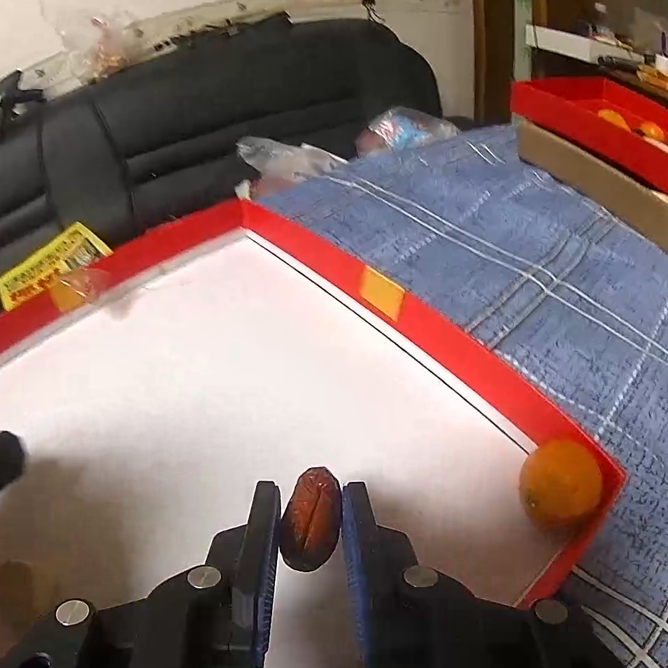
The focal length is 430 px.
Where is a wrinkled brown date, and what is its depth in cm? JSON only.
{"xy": [310, 520], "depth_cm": 11.2}
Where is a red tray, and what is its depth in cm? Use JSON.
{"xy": [563, 106], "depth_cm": 27.6}
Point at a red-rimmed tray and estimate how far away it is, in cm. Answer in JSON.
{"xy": [182, 375], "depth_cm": 19.6}
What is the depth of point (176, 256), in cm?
24.8
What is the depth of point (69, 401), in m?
0.19
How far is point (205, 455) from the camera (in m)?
0.17
